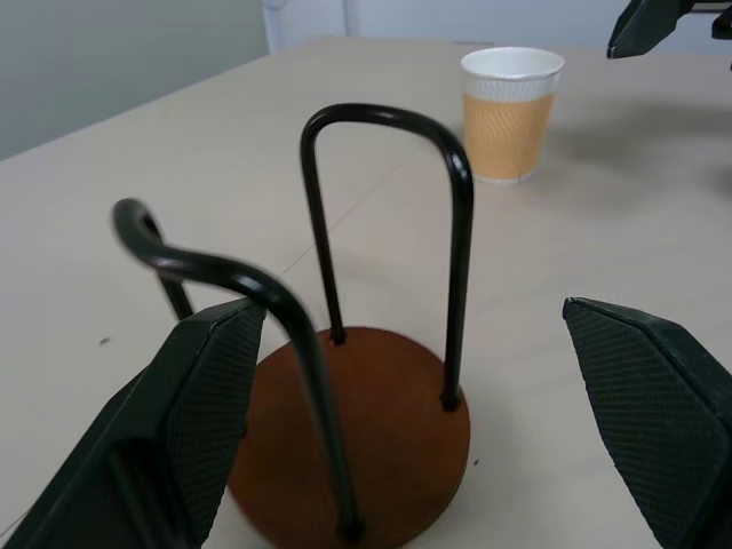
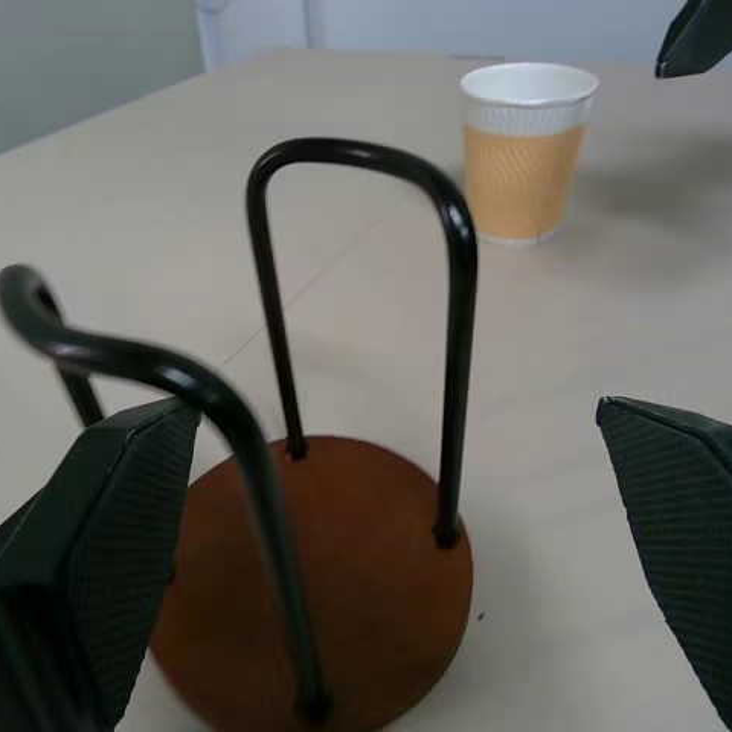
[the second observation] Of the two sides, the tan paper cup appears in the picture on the right.
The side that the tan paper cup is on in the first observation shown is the right.
